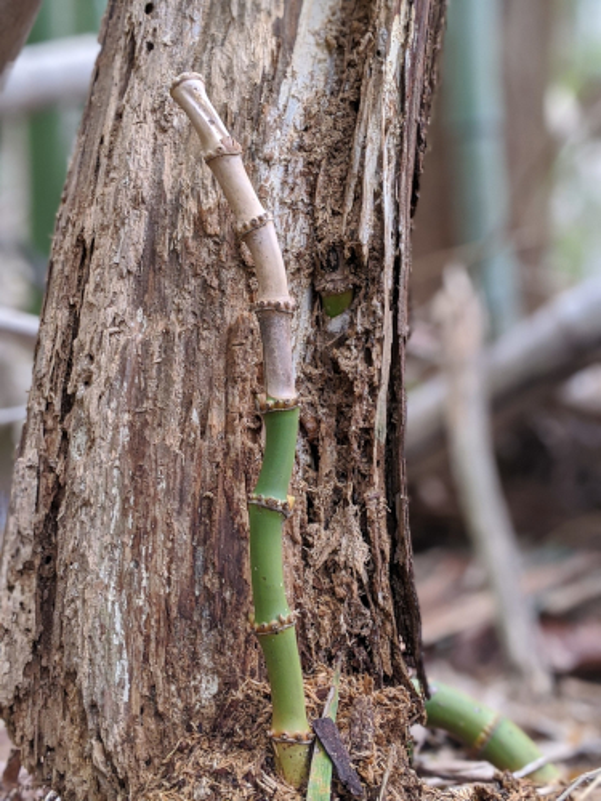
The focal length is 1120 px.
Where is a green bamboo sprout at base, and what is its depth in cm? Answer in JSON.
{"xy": [278, 428], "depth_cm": 31.9}
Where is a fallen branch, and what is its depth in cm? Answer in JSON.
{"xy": [484, 476], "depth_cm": 72.0}
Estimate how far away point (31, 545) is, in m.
0.34
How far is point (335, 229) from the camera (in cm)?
34.7
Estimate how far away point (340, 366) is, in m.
0.35
